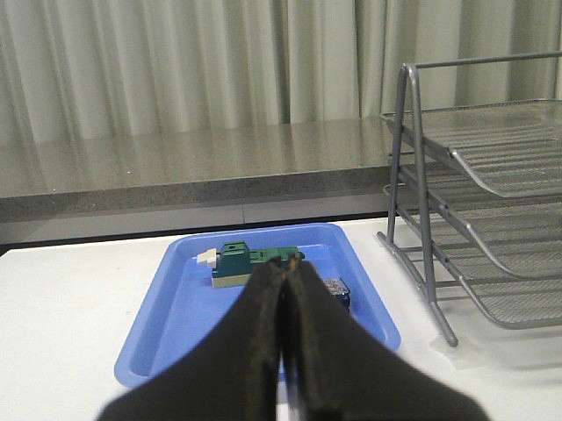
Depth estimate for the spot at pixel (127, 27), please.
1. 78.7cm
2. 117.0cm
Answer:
2
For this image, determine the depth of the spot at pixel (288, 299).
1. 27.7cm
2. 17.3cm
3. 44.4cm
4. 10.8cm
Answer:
4
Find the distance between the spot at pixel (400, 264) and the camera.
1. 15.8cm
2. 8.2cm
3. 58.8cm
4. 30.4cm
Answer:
3
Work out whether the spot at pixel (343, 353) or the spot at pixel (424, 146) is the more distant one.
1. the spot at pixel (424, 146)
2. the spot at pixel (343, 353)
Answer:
1
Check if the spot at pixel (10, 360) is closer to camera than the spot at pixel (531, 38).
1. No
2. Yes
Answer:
2
